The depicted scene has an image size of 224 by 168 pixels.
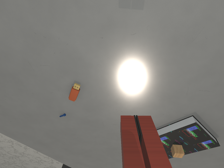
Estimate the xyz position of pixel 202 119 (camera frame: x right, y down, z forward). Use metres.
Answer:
(0.206, 0.081, 0.288)

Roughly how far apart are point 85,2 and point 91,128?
1.001ft

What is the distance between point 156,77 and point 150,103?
70mm

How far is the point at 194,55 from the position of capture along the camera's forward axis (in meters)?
0.20

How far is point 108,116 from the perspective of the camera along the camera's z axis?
319 mm

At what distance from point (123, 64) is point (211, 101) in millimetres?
195

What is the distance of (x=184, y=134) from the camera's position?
11.77 inches

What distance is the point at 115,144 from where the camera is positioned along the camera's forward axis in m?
0.40

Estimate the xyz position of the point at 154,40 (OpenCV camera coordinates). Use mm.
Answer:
(64, -65, 192)

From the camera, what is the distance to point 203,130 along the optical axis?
283mm

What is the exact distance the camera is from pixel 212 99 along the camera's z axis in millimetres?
250

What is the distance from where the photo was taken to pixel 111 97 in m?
0.28

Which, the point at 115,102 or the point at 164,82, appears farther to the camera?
the point at 115,102

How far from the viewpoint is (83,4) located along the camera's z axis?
0.565ft

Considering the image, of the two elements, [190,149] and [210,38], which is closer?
[210,38]

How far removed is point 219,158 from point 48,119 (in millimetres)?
524

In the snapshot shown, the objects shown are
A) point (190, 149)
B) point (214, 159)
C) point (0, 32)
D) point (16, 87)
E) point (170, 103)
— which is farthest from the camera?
point (214, 159)
